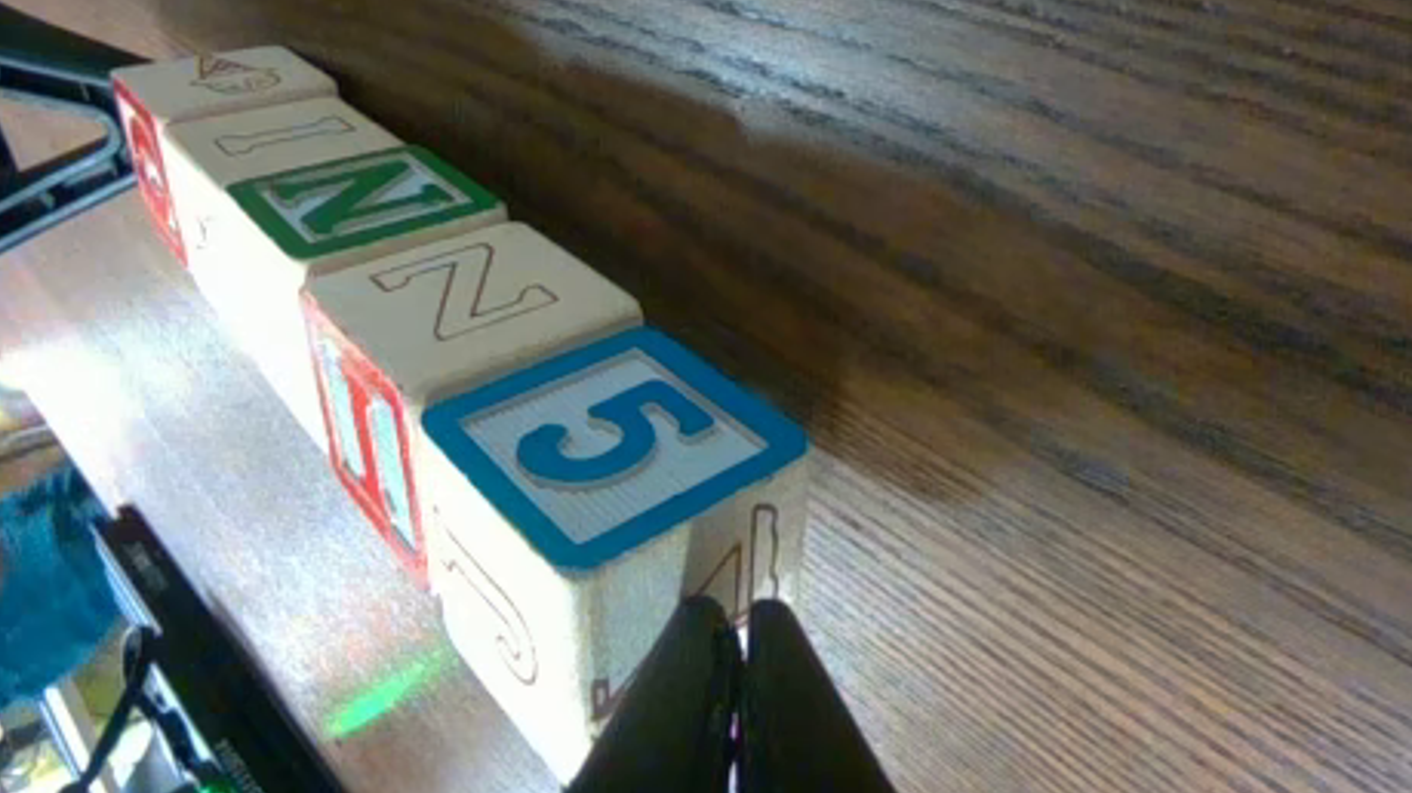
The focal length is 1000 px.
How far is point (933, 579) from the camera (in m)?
0.114
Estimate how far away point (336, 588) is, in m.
0.293
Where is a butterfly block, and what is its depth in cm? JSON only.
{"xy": [607, 450], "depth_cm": 10.0}
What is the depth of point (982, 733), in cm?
11.7
